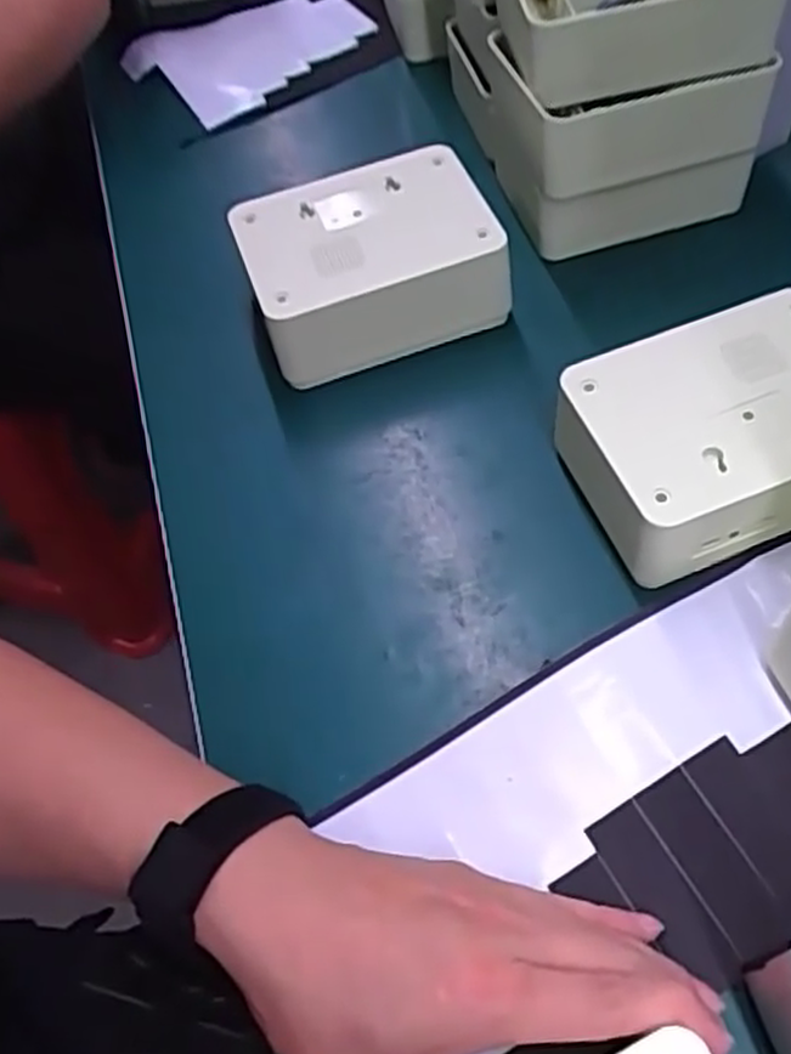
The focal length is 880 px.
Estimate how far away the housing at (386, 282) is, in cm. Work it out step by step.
Edges: (256, 301), (499, 222)
True size ≈ 15.1 cm
Size in the image = √((499 − 256)² + (301 − 222)²) = 256 px
Distance = focal length × true size ÷ size in the image = 880 × 15.1 ÷ 256 = 51.9 cm
